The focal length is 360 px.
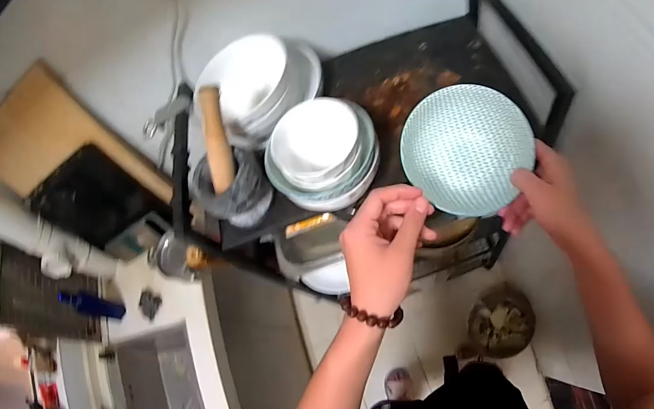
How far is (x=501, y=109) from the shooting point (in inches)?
14.32

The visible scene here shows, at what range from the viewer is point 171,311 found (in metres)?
0.985

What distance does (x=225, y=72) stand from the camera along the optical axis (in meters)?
0.625

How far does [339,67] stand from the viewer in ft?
2.139

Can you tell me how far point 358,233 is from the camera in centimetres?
34.7

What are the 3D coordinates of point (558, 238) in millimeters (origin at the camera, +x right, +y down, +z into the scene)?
(237, 37, 321)

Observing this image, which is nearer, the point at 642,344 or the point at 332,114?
the point at 642,344

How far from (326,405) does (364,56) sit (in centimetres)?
57.8

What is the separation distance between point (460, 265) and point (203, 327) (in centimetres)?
98.5

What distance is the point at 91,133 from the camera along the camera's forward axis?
72.2 cm

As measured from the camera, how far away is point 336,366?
0.345 m

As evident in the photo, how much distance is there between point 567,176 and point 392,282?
0.724 feet

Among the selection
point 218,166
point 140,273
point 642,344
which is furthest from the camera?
point 140,273

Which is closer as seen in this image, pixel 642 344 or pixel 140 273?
pixel 642 344

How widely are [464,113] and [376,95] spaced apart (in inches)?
9.78

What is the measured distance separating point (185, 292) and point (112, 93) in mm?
564

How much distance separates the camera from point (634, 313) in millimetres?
270

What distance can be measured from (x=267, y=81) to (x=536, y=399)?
1.538 meters

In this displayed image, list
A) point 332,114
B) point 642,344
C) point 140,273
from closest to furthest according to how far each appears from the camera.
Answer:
1. point 642,344
2. point 332,114
3. point 140,273

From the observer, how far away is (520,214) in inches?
14.71

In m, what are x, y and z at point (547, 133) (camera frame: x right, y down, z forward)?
(0.327, -0.109, 0.465)

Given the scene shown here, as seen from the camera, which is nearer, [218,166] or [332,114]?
[332,114]

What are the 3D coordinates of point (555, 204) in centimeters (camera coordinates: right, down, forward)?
(23.1, 0.1, 31.8)
